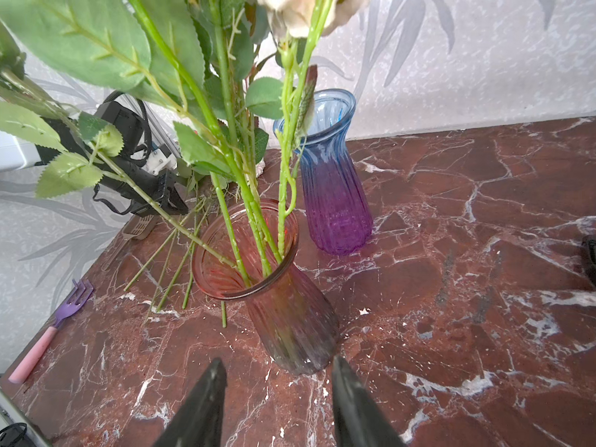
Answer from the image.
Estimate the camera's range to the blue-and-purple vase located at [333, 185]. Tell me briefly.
Estimated at 34.4 cm.

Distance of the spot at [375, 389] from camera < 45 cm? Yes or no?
Yes.

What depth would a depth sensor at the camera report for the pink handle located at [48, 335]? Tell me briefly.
Looks like 49.8 cm.

